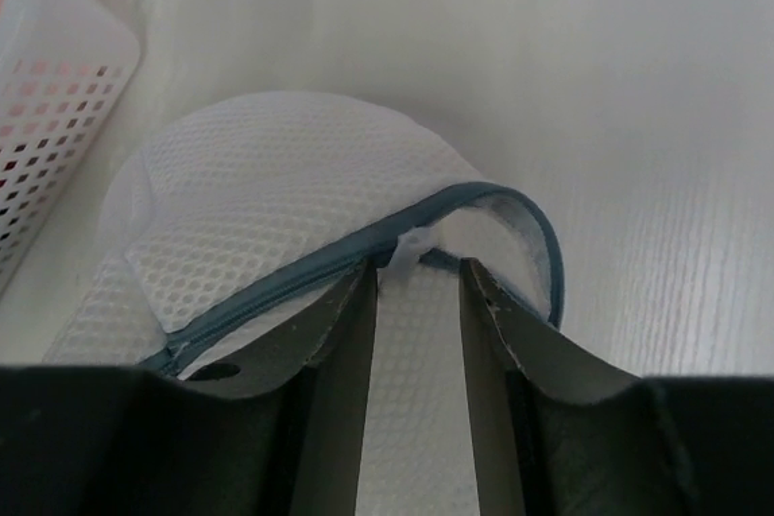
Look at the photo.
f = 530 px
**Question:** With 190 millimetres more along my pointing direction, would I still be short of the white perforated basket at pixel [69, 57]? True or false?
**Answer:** False

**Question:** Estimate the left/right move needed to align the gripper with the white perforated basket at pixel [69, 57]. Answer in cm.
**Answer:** 15.4 centimetres left, approximately.

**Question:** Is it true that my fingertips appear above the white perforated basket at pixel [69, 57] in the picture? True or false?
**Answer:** False.

